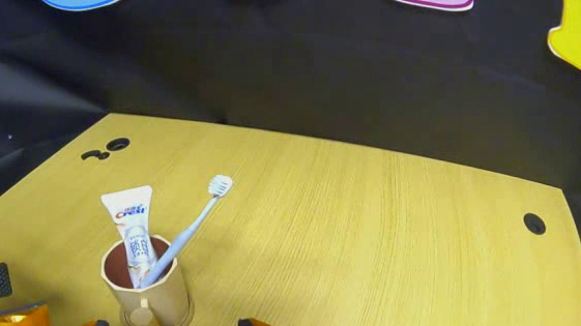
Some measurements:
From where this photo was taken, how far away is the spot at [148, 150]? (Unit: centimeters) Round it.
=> About 62 cm.
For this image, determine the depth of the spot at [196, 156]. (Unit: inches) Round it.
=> About 24 in.
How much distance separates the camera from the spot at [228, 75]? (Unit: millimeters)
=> About 589 mm.
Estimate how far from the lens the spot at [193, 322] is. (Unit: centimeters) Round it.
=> About 32 cm.
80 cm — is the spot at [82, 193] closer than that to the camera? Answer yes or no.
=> Yes.
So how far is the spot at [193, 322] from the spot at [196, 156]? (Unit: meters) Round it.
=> About 0.36 m.
